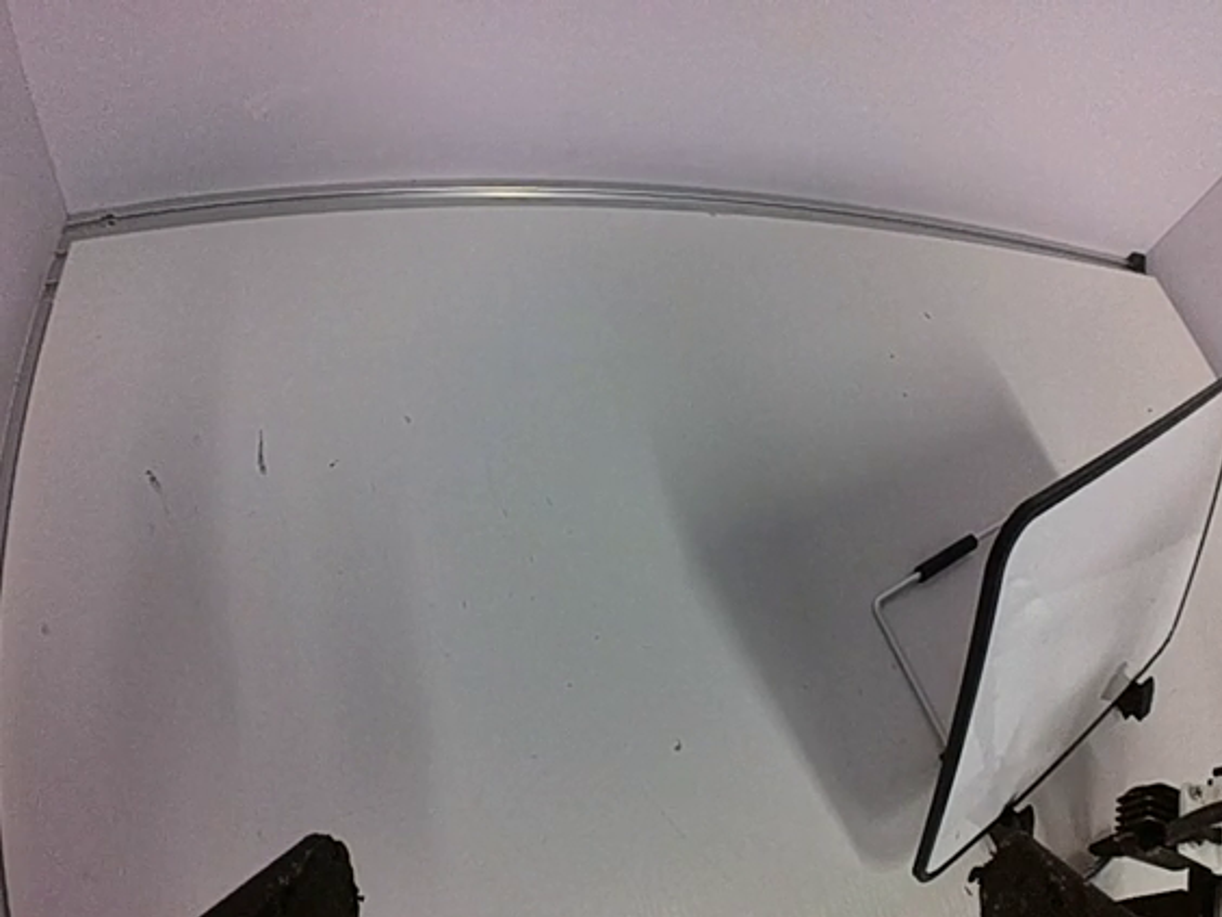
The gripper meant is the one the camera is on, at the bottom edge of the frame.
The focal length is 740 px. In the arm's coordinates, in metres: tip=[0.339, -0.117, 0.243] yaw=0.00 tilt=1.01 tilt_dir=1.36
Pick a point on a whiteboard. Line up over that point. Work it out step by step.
Whiteboard: at (1095, 558)
Where the gripper would land: (507, 887)
Error right in the picture ≈ 0.214 m
Error up in the picture ≈ 0.118 m
Picture right, in the arm's axes = (cos(yaw), sin(yaw)) = (cos(0.00), sin(0.00)) = (1.000, 0.000)
Picture up, in the arm's axes = (-sin(yaw), cos(yaw)) = (0.000, 1.000)
Move = error right × picture right + error up × picture up = 0.214 × (1.000, 0.000) + 0.118 × (0.000, 1.000) = (0.214, 0.118) m
Goal = tip + move = (0.339, -0.117) + (0.214, 0.118) = (0.553, 0.001) m
Distance to move = √(0.214² + 0.118²) = 0.244 m
Lined up before moving (within 0.02 m)? 0.244 ≥ 0.02, so no
